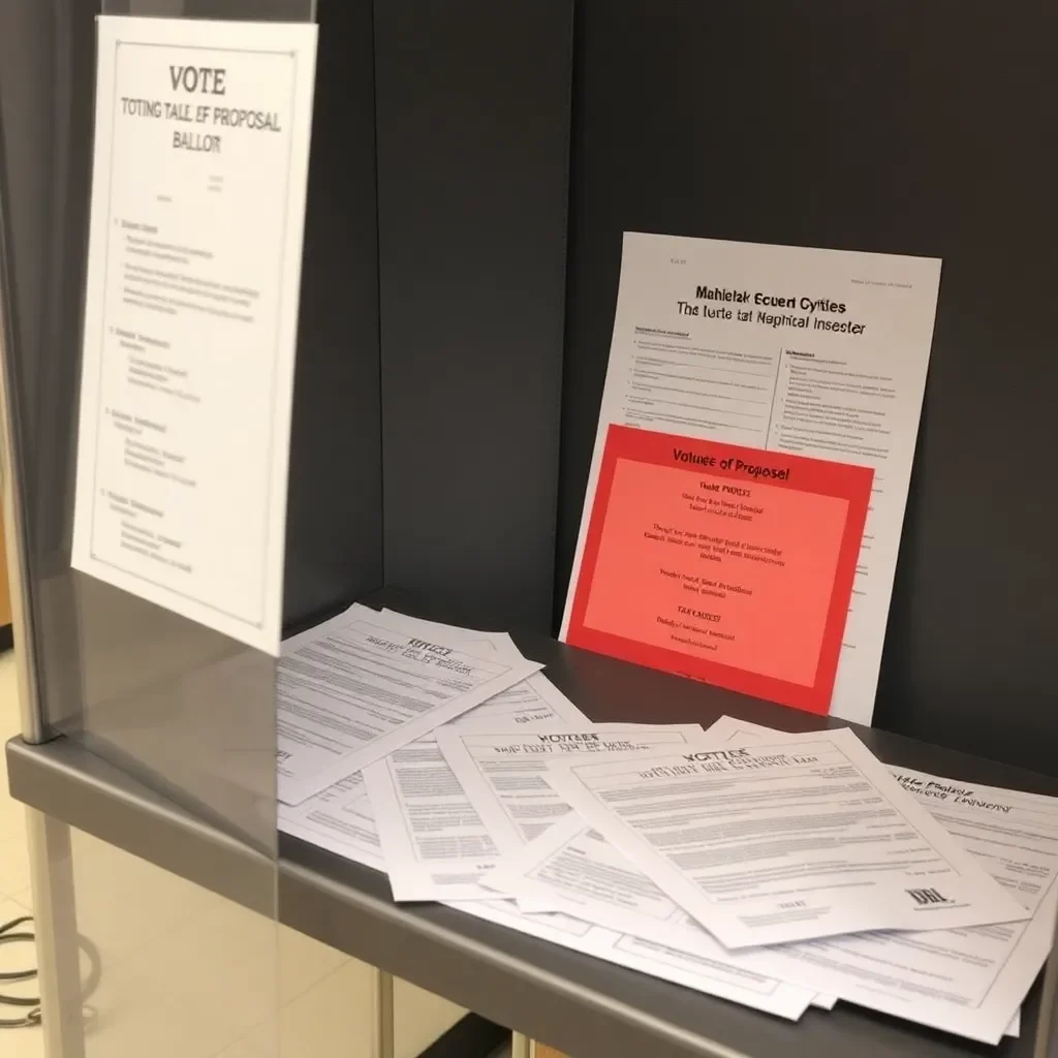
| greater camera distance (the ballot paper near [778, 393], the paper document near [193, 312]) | The ballot paper |
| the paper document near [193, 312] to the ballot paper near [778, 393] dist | 397 millimeters |
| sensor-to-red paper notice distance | 1104 millimeters |
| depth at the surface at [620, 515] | 1147 millimeters |
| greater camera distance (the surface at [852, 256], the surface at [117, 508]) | The surface at [852, 256] |
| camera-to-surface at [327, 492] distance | 1194 millimeters |
